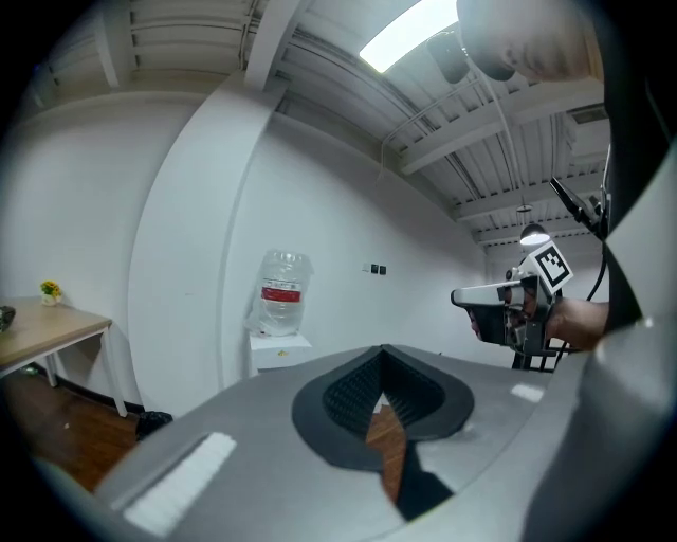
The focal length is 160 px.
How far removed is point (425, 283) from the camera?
213.4 cm

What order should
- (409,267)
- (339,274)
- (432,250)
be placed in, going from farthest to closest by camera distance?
(432,250) → (409,267) → (339,274)

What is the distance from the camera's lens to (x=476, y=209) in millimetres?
2439

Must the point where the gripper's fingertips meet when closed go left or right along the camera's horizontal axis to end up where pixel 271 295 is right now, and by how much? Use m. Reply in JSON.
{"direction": "left", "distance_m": 0.350}

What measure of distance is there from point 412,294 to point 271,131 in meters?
2.387

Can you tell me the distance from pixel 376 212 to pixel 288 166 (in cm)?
101.3

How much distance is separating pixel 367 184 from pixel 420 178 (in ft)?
3.782

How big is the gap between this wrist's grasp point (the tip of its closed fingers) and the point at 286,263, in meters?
0.727

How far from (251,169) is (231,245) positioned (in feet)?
2.063

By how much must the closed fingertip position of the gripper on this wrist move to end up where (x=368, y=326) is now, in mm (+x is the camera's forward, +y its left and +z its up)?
(1455, -283, -559)

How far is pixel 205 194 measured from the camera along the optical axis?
27.68 inches

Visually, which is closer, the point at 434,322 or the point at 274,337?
the point at 274,337

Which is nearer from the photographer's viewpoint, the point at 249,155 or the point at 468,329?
the point at 249,155

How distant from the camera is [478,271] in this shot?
3769 mm

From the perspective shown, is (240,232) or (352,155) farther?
(352,155)

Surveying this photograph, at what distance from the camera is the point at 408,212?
201.2 centimetres

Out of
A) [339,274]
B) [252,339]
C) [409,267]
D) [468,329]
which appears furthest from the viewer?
[468,329]

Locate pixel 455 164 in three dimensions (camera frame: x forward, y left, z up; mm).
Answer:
(1797, -1687, 1505)

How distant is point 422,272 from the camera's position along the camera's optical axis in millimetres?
2102

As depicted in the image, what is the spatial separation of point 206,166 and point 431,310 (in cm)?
293.1

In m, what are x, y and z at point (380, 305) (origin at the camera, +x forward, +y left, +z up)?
(1.660, -0.430, -0.414)

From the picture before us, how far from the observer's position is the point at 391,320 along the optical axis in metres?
1.741

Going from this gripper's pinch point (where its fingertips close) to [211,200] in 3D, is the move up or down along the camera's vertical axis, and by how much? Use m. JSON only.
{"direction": "up", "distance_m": 0.431}

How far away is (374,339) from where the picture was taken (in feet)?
5.242

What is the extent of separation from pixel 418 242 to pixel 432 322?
1246 millimetres

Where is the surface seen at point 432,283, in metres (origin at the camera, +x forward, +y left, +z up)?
(2.231, -1.400, -0.247)

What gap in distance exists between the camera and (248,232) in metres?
1.054
